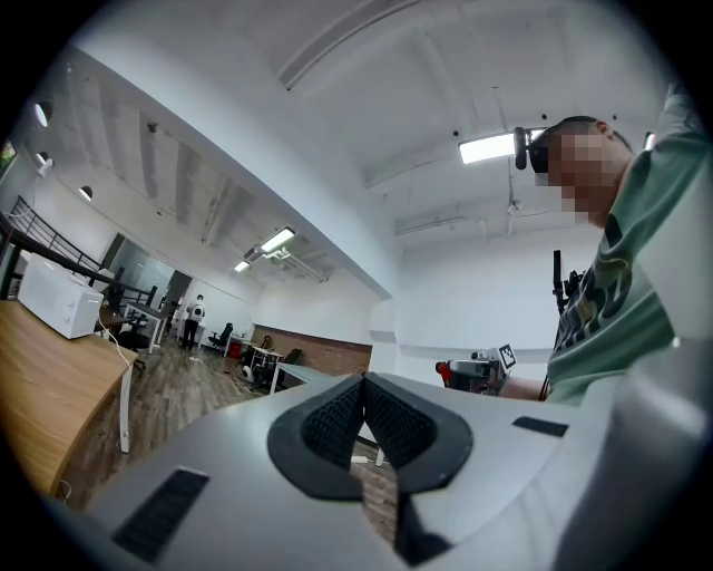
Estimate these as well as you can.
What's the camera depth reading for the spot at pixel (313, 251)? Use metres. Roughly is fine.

~3.7 m

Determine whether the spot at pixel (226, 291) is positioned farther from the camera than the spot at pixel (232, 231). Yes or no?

Yes

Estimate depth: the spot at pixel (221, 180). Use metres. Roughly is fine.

~2.4 m

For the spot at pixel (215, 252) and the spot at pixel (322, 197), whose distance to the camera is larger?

The spot at pixel (215, 252)

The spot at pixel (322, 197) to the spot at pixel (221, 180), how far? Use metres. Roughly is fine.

~2.8 m

